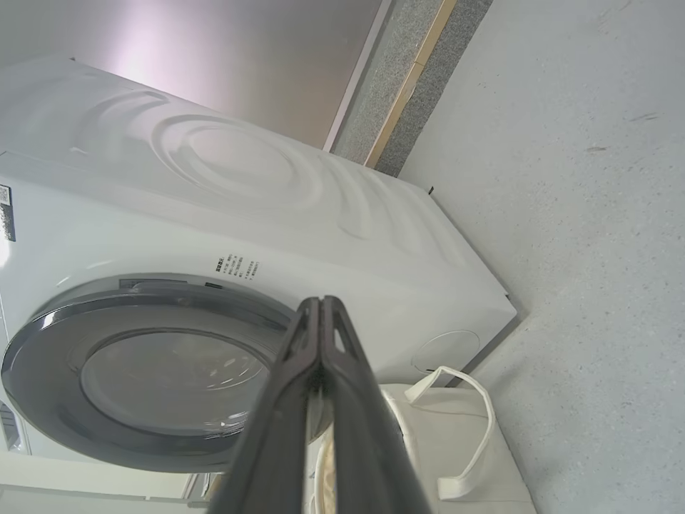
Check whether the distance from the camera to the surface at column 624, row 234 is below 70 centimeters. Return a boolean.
True
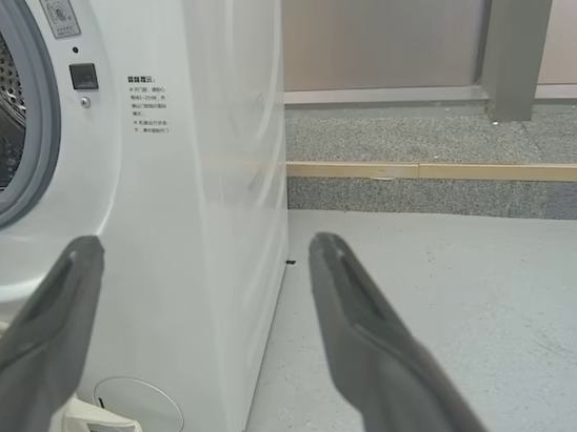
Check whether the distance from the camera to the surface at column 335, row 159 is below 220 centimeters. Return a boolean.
True
